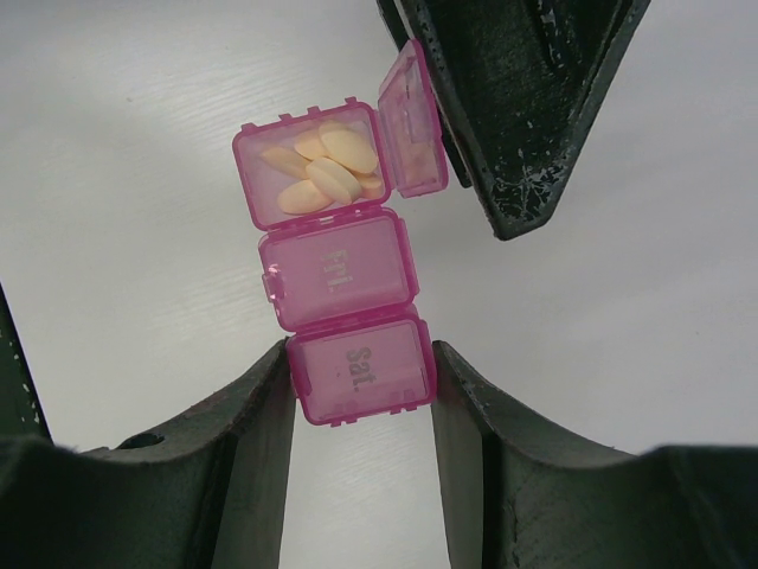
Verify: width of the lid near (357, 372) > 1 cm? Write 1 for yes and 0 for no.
1
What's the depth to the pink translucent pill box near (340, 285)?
about 12.3 cm
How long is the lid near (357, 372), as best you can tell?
about 3.9 cm
